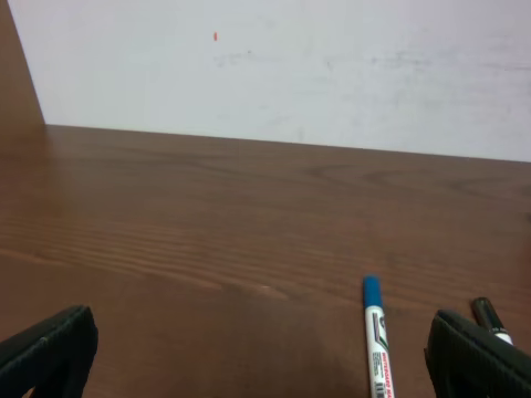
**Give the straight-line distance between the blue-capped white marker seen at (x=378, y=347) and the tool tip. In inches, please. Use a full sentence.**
The blue-capped white marker seen at (x=378, y=347) is located 8.0 inches from the end effector's fingertips.

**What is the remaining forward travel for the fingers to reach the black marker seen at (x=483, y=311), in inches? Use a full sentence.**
The along-axis distance from the fingertips to the black marker seen at (x=483, y=311) works out to 6.2 inches.

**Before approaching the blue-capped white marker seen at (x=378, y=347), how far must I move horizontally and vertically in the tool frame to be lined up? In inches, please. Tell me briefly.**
You'd move 3.5 inches right and 5.5 inches down.

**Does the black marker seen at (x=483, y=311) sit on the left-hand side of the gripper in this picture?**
Nope

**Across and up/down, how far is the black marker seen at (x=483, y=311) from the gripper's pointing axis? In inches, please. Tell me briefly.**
It's 7.4 inches right and 5.6 inches down.

